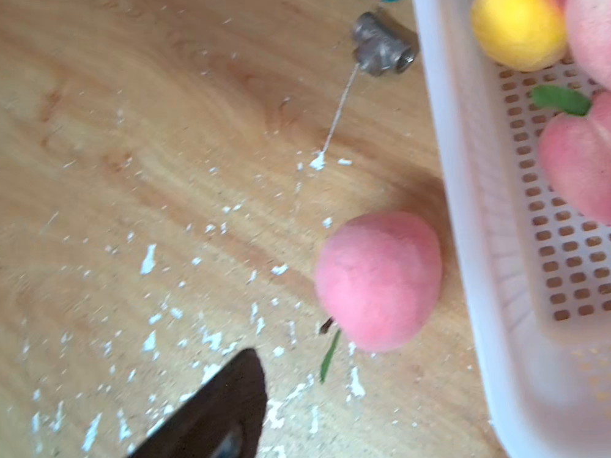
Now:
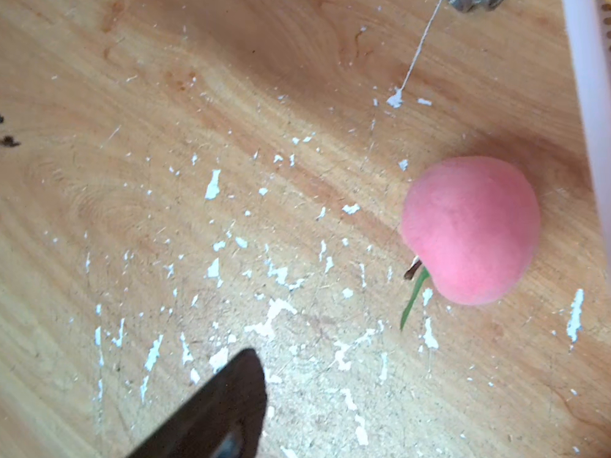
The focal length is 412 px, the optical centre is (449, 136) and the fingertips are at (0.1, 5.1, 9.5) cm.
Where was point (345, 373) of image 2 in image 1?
[278, 431]
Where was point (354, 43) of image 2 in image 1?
[279, 112]
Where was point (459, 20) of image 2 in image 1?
[373, 84]
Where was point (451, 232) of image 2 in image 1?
[349, 287]
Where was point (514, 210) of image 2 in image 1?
[408, 259]
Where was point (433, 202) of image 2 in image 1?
[336, 260]
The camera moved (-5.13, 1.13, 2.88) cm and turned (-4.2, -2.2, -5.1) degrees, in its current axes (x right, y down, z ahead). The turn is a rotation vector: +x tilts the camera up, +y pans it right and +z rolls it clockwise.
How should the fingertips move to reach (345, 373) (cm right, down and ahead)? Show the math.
Match in image 1: (278, 431)
Lens distortion: small
Corrected for the turn = (278, 431) rotated by (4.2, 2.2, 5.1) degrees = (281, 369)
Parallax in x = 281 − 345 = -64 px
Pixels from centre = 281 − 449 = -168 px
Depth = (focal length × move right − pixels from centre × move ahead) / parallax = (412 × (-5.13) − (-168) × 2.88) / (-64) = (-2113.56 − (-483.84)) / (-64) = -1629.72 / (-64) = 25.5 cm
Right of the camera ≈ -6.4 cm
Down from the camera ≈ 13.8 cm
Offset = (right, down, depth) − fingertips = (-6.4, 13.8, 25.5) − (0.1, 5.1, 9.5) = (-6.5, 8.7, 16.0) cm
Between the fingers? no
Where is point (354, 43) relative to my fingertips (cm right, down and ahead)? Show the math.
Match in image 1: (279, 112)
Lens distortion: small
Corrected for the turn = (279, 112) rotated by (4.2, 2.2, 5.1) degrees = (300, 68)
Parallax in x = 300 − 354 = -54 px
Pixels from centre = 300 − 449 = -149 px
Depth = (focal length × move right − pixels from centre × move ahead) / parallax = (412 × (-5.13) − (-149) × 2.88) / (-54) = (-2113.56 − (-429.12)) / (-54) = -1684.44 / (-54) = 31.2 cm
Right of the camera ≈ -7.2 cm
Down from the camera ≈ -6.5 cm
Offset = (right, down, depth) − fingertips = (-7.2, -6.5, 31.2) − (0.1, 5.1, 9.5) = (-7.3, -11.6, 21.7) cm
Between the fingers? no
